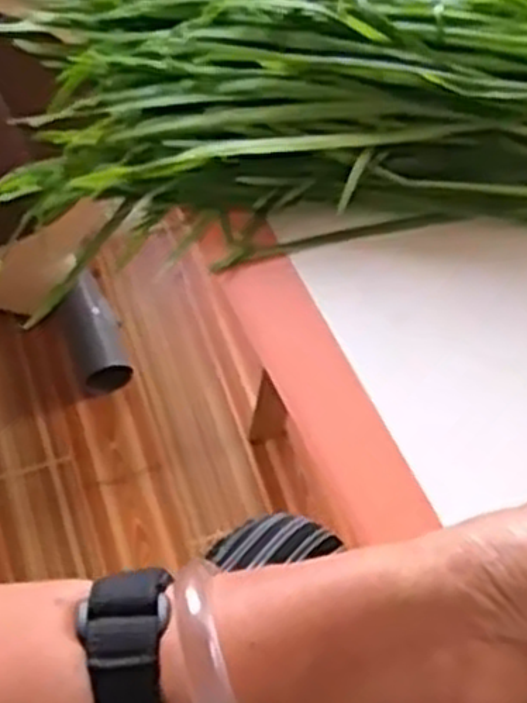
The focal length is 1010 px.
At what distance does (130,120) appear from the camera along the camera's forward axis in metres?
0.494

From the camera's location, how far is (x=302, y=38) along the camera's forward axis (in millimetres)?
486

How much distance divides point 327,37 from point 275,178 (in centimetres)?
7.2

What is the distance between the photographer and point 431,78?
1.526ft

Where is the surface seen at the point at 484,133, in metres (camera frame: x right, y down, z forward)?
(0.102, -0.101, 0.468)

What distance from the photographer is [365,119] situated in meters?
0.472

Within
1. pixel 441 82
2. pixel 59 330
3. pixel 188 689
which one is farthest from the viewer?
pixel 59 330

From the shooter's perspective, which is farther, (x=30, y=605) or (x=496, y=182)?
(x=496, y=182)

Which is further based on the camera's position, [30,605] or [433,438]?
[433,438]

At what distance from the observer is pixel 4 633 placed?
0.299 metres

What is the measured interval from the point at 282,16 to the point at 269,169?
7.9cm

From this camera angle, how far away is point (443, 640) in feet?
0.990

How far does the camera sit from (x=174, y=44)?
0.501 meters

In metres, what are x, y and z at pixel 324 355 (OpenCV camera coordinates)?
(0.029, 0.002, 0.475)

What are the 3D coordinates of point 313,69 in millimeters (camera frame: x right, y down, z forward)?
(24, -130, 473)

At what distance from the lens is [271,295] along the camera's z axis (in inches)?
18.42

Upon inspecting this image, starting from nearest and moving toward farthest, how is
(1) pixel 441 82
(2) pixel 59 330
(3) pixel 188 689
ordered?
(3) pixel 188 689, (1) pixel 441 82, (2) pixel 59 330

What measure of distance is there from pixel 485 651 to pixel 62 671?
128 millimetres

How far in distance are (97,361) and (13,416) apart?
118mm

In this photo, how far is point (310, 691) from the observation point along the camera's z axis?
0.989 feet

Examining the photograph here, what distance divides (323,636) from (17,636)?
0.297 feet

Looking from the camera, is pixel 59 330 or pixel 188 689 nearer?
pixel 188 689

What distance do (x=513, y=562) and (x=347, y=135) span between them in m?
0.241
